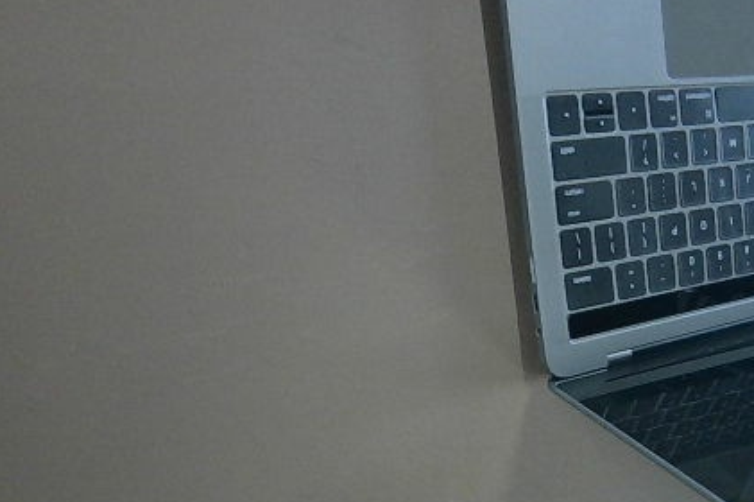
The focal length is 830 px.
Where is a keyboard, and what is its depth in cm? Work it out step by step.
Position in the image: (694, 190)
Edges: (735, 85), (746, 294)
Apparent size = sqrt((746 - 735)^2 + (294 - 85)^2) = 209 px
True size: about 10.2 cm
Distance from the camera = focal length * true size / apparent size = 830 * 10.2 / 209 = 40.5 cm
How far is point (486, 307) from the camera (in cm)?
34.9
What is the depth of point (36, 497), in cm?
26.7
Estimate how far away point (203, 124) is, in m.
0.283
